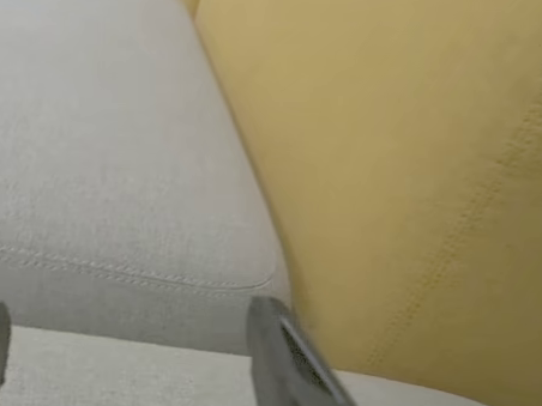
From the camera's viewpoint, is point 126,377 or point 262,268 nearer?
point 126,377

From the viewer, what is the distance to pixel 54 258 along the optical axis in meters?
0.420

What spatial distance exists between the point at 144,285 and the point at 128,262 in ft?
0.070

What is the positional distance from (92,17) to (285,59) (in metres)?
0.328

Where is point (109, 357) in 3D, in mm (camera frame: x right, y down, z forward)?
(-84, 82, 301)

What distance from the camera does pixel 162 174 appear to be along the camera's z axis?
53.7 cm

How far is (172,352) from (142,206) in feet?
0.596

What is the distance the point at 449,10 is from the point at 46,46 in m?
0.449

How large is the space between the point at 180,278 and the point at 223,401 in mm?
166

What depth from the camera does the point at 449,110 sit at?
0.477 metres

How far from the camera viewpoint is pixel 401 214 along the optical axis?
50.2 cm

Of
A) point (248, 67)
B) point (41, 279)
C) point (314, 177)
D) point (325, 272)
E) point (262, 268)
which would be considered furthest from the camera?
point (248, 67)

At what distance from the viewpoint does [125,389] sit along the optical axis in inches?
11.10

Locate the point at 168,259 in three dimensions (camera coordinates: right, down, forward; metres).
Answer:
(-0.079, 0.044, 0.459)

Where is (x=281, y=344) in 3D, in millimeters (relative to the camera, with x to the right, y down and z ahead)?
(2, 22, 93)

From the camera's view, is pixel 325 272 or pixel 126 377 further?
pixel 325 272

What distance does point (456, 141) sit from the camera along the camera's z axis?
0.467 meters

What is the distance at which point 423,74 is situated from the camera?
20.14 inches

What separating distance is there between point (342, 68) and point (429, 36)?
0.126 meters

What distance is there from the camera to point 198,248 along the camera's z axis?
480 mm

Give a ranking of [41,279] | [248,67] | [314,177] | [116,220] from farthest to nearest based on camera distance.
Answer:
[248,67] → [314,177] → [116,220] → [41,279]

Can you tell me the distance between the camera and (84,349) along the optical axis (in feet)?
0.982

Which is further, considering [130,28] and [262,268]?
[130,28]
